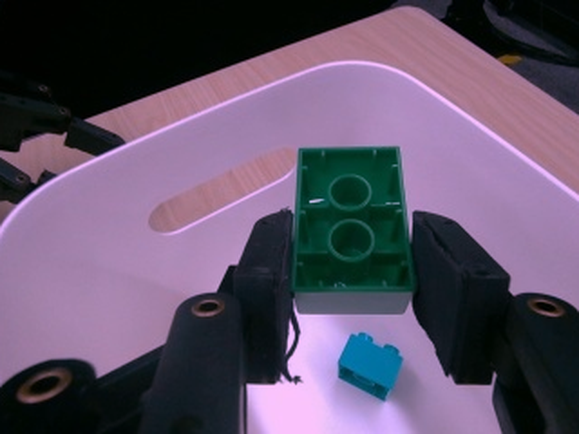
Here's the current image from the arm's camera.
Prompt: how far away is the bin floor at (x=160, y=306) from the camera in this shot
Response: Around 22.8 cm

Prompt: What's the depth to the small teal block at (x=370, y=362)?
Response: Around 19.9 cm

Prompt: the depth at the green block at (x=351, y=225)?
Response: Around 9.7 cm

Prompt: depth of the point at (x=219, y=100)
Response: Around 41.0 cm

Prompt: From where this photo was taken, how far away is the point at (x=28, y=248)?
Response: Around 15.0 cm

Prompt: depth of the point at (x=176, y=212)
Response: Around 33.1 cm

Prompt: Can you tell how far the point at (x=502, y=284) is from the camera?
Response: Around 6.8 cm

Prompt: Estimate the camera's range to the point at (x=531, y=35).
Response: Around 144.1 cm

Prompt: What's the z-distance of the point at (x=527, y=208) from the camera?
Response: Around 14.8 cm

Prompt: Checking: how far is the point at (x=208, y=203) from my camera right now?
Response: Around 33.3 cm

